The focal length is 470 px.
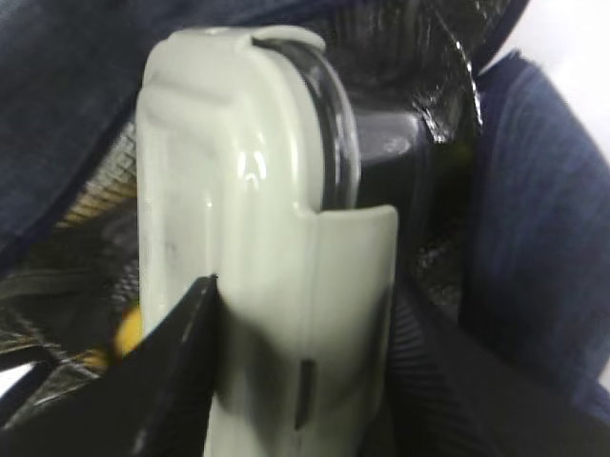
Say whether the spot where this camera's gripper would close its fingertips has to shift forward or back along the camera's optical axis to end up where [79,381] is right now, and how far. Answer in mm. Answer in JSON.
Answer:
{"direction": "forward", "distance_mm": 85}

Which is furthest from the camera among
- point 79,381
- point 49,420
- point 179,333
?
point 79,381

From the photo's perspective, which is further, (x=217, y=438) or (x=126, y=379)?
(x=217, y=438)

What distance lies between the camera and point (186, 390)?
0.292ft

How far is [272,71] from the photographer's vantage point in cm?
9.6

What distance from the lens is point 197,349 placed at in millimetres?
96

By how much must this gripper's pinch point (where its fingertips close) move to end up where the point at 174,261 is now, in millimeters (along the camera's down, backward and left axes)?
(-11, -14, 37)

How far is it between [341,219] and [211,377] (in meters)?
0.049

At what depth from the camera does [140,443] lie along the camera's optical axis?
0.064m

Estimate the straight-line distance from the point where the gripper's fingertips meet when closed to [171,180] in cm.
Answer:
5.1

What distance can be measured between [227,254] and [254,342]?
0.064 ft

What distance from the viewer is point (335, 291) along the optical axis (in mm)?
96

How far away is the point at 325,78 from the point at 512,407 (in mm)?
70

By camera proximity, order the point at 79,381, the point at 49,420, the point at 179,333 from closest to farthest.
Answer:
the point at 49,420, the point at 179,333, the point at 79,381

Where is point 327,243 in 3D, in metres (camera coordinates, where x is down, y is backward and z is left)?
(0.006, -0.093, -0.004)

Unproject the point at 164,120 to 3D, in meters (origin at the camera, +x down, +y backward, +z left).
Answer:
(-0.024, -0.126, 0.038)

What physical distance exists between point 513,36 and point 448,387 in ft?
0.890

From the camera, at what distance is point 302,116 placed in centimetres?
9.1

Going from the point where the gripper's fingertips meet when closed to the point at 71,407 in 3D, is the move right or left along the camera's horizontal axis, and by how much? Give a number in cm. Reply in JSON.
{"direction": "left", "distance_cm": 3.3}

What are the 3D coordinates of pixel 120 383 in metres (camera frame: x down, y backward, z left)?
(0.027, -0.074, 0.029)

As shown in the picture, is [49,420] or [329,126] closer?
[49,420]

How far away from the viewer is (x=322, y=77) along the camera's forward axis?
0.100 m

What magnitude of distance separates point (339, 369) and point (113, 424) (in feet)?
0.166

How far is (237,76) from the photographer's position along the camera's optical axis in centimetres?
10.2

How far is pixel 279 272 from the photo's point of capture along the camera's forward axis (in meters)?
0.095

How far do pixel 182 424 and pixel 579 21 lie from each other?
1.013 ft
